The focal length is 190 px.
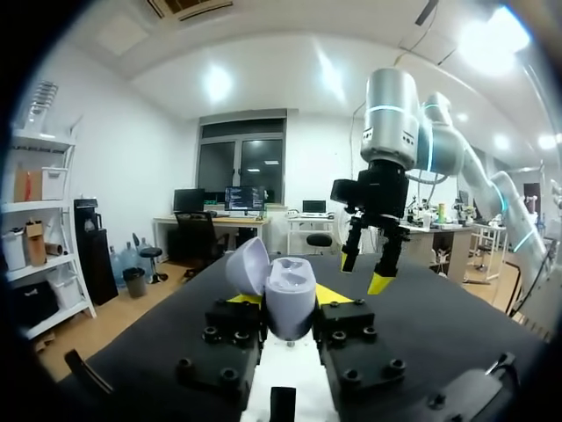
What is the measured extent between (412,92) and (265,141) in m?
3.076

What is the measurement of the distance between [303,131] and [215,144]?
64.25 inches

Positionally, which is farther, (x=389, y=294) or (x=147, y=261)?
(x=147, y=261)

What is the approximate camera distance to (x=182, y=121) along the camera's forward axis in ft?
8.751

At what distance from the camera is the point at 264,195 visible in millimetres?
2584

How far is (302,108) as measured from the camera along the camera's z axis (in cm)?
274.4

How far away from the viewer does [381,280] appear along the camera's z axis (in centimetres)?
21.0

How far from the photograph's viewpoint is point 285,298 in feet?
0.260

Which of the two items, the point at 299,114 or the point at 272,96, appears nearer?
the point at 272,96

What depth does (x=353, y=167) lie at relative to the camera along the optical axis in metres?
2.834

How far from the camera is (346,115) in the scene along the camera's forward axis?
2.804 meters

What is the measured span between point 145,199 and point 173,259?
44.50 inches

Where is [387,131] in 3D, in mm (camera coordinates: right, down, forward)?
(140, -119, 218)

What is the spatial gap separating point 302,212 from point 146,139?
265.6 cm

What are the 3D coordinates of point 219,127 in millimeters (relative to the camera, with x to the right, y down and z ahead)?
(-1310, -1660, 3038)

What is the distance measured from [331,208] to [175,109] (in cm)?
313.9

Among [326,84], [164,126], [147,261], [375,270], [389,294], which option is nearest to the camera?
[375,270]

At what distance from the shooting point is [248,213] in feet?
8.597

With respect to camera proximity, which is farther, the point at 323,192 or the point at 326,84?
the point at 323,192

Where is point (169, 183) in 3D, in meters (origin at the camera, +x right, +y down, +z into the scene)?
(-1.993, -0.529, 2.592)

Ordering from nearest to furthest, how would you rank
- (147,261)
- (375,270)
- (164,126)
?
(375,270) → (147,261) → (164,126)

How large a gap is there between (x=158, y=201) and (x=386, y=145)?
3039mm

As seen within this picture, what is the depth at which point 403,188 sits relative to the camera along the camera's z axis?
232 millimetres
